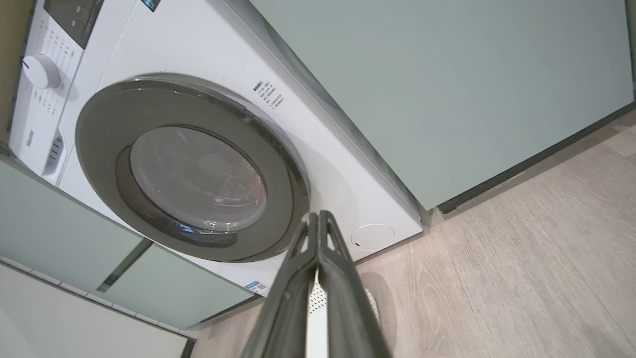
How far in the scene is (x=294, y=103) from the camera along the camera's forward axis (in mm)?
418

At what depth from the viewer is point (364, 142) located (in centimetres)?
50.2

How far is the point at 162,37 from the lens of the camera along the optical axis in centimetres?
36.2

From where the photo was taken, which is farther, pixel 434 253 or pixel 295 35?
pixel 434 253

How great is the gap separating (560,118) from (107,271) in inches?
50.60

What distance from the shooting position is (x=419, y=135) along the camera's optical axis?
0.46 meters

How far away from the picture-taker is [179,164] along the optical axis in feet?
1.76

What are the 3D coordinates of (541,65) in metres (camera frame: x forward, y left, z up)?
(0.381, -0.358, 0.182)

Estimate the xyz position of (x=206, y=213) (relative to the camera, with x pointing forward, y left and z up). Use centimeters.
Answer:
(64.0, 29.0, -9.1)

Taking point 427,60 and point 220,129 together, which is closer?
point 427,60

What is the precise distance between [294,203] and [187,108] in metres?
0.27

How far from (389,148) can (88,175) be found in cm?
62.2

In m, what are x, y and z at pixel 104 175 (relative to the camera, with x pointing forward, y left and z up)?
(0.510, 0.454, 0.007)

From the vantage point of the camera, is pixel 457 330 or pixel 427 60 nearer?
pixel 427 60

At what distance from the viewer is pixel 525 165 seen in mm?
507

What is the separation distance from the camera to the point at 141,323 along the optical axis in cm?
102.8

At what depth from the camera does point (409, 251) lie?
64.3cm

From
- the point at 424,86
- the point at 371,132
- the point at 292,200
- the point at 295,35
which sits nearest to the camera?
the point at 295,35

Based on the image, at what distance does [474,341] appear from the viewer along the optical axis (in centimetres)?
43.4

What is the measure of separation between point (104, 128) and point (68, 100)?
10.0 centimetres

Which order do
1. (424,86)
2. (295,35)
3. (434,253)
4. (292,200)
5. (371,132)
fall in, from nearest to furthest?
1. (295,35)
2. (424,86)
3. (371,132)
4. (292,200)
5. (434,253)

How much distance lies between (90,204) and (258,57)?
1.933 feet

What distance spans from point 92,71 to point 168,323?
1103 mm
